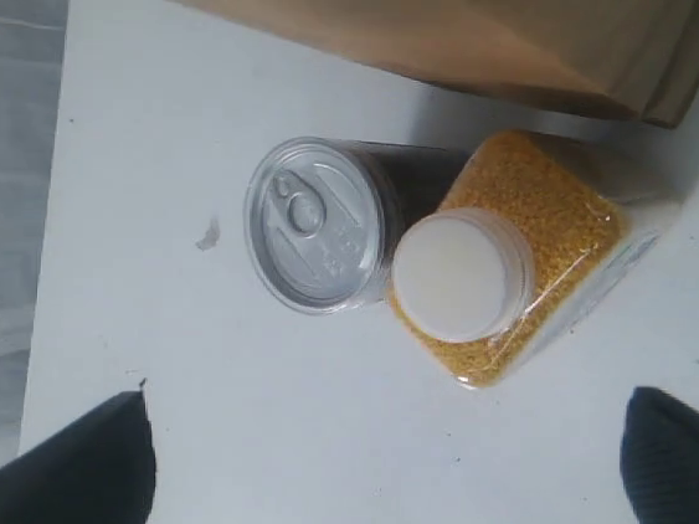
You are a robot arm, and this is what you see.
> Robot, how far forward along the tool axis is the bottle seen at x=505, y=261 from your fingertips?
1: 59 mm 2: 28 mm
1
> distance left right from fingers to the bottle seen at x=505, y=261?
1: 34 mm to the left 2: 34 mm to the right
2
